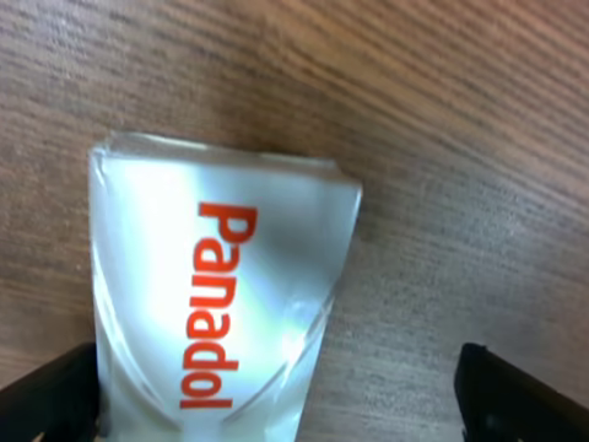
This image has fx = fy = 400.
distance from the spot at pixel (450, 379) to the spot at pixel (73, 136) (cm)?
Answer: ~13.5 centimetres
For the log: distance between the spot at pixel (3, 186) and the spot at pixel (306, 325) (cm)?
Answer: ~7.6 centimetres
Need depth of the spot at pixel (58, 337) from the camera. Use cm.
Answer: ~10.6 centimetres
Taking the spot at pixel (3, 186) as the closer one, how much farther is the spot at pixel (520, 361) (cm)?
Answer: ~5.0 centimetres
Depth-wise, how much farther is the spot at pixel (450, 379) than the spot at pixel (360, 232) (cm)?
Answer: ~2.7 centimetres
